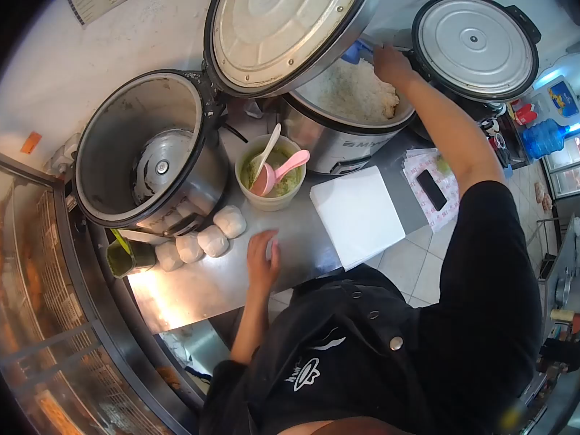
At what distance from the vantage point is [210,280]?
64.3 cm

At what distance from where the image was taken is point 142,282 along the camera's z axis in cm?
61.2

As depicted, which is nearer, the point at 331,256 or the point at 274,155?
the point at 274,155

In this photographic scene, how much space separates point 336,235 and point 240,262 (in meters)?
0.31

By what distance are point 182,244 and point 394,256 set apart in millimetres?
1440

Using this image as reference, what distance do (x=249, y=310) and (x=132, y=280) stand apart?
1.568 ft

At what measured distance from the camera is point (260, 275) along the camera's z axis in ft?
1.55

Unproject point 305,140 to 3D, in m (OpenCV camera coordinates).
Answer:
(0.035, -0.188, 0.524)

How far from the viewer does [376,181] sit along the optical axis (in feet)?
2.40

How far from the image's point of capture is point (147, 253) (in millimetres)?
595

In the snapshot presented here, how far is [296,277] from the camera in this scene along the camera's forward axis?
0.66m

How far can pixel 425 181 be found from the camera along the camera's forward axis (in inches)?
29.62

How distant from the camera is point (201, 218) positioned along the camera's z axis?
1.905ft

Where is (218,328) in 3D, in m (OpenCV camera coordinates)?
(-0.468, 0.691, 1.238)

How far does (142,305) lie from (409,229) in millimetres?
980

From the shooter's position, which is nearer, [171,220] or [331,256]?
[171,220]

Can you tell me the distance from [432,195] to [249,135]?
724mm

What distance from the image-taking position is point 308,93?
0.45 meters

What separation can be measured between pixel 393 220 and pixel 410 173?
21.0 centimetres

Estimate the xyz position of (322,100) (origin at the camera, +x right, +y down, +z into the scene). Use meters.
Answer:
(0.076, -0.295, 0.500)
